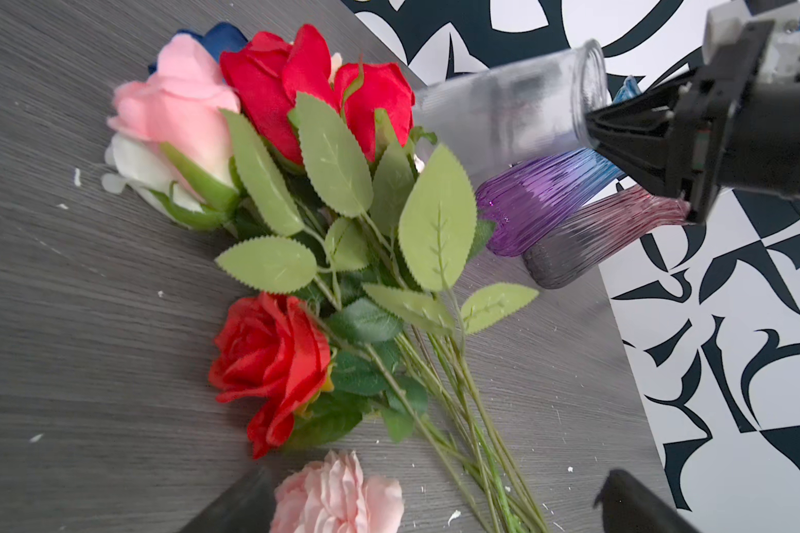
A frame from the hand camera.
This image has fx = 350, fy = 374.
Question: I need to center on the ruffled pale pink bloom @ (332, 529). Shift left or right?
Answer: left

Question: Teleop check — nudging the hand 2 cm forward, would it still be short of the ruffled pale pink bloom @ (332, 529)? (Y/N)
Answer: Y

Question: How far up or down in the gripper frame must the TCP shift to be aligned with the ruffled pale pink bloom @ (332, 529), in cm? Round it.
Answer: down: 7 cm

